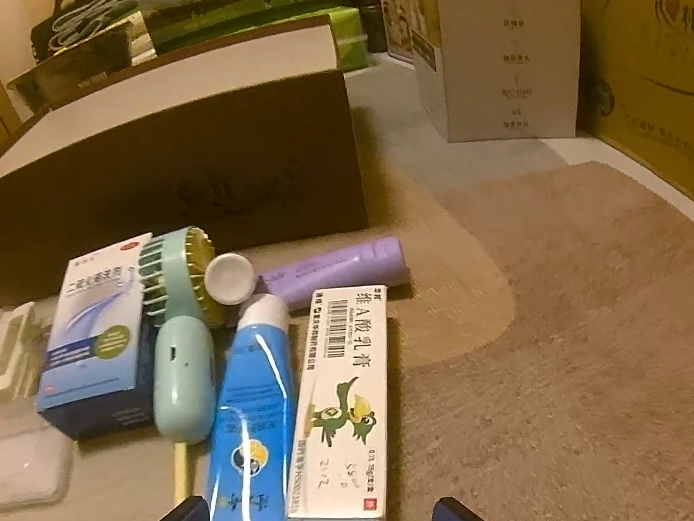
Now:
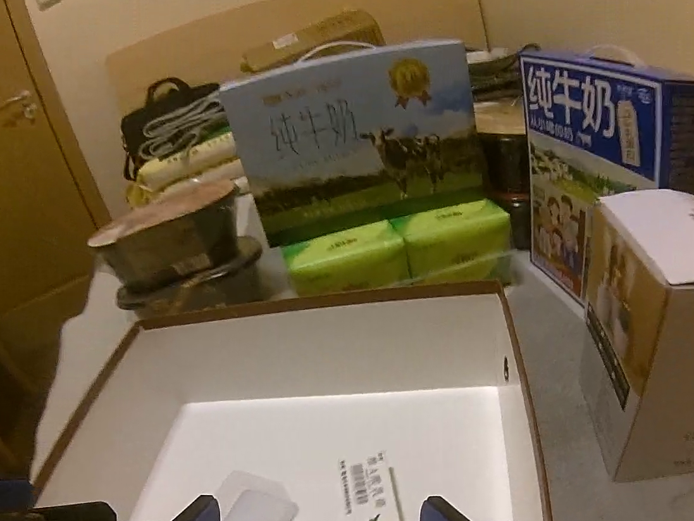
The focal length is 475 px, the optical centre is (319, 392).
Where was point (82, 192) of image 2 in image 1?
out of view
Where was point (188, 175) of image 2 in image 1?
hidden
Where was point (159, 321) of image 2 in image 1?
[64, 101]
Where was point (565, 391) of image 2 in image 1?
[407, 107]
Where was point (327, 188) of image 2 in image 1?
[203, 4]
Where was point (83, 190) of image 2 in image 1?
out of view
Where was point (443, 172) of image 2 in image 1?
out of view
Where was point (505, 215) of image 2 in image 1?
[355, 10]
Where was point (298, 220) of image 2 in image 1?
[181, 31]
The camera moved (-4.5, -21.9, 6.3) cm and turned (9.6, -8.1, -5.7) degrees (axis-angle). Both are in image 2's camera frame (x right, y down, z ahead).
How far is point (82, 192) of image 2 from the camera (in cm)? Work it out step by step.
Same point in image 1: out of view, so can't triangulate
Estimated depth ≈ 150.5 cm
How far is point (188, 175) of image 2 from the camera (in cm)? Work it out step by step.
Same point in image 1: hidden, so can't triangulate
Estimated depth ≈ 101.9 cm
